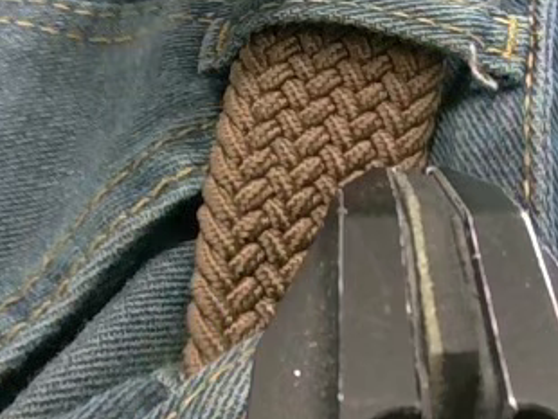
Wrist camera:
How much farther than the spot at pixel (x=303, y=157) is the spot at pixel (x=47, y=128) from the camera? No need to be exact. Tell me briefly.
About 2cm.
How far away does the belt @ (x=330, y=117) sit from the point where this was shot? No need to be exact. Tell me briefly.
That's 10cm.
dist the spot at pixel (x=405, y=320) to the belt @ (x=330, y=117)? No need to be exact. Tell me briefly.
4cm or so.
Estimate depth: the spot at pixel (x=306, y=63). No need to be exact. Tell me briefly.
I'd estimate 10cm.
Please tell me the depth of the spot at pixel (x=98, y=313) as seen from the camera. No need to be exact. Tell me briefly.
Looks like 10cm.
Determine the distance from the spot at pixel (x=47, y=128) to the spot at pixel (x=346, y=4). No need to be exact. Tell me briefly.
Approximately 5cm.
How far into the scene is the spot at pixel (x=287, y=277), counting from the camera? No need to be exact. Tell me briefly.
9cm.
How far is the spot at pixel (x=346, y=4) from me, looking through this camera? No need to be exact. Tell me briefly.
Maybe 10cm.
